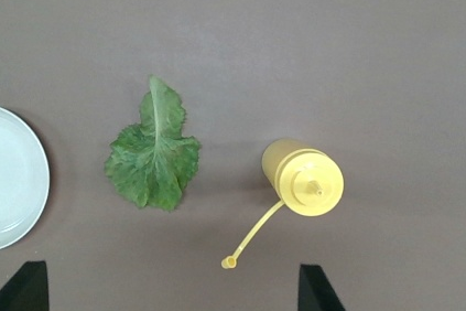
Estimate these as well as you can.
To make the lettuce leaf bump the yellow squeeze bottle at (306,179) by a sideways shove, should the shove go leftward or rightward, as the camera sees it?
Rightward.
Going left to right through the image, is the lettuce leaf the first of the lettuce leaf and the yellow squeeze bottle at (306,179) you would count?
Yes.
